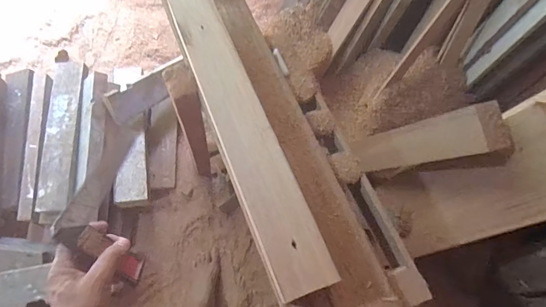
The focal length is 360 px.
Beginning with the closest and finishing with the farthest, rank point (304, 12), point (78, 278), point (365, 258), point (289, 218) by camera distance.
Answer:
point (78, 278) → point (289, 218) → point (365, 258) → point (304, 12)

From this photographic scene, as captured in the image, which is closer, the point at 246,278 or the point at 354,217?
the point at 354,217

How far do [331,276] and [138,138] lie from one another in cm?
94.8

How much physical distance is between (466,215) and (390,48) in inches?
20.84

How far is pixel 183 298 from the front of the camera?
3.938ft

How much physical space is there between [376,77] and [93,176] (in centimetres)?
97.5

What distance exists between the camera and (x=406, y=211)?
39.06 inches

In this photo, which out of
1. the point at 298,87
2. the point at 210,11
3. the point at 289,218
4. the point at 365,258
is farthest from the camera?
the point at 298,87

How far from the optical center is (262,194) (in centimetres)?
49.3

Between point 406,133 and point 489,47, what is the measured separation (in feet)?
1.019

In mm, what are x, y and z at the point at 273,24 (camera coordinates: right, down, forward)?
(1, -459, 1264)

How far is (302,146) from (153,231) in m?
0.853

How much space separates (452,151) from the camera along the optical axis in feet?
2.586

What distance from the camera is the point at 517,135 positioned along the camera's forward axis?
2.545 feet

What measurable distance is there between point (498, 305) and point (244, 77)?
3.248 ft

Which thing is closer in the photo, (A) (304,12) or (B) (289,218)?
(B) (289,218)

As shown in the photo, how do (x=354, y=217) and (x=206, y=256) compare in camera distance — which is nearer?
(x=354, y=217)

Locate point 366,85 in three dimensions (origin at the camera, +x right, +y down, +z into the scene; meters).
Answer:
(0.302, -0.222, 1.178)

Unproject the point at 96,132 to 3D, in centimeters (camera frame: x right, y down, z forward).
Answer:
(-58.8, -7.1, 115.4)

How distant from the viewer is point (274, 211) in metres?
0.479

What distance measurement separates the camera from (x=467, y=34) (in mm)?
944

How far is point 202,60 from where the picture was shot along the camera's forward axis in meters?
0.566

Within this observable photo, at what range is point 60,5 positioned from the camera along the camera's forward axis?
62.62 inches
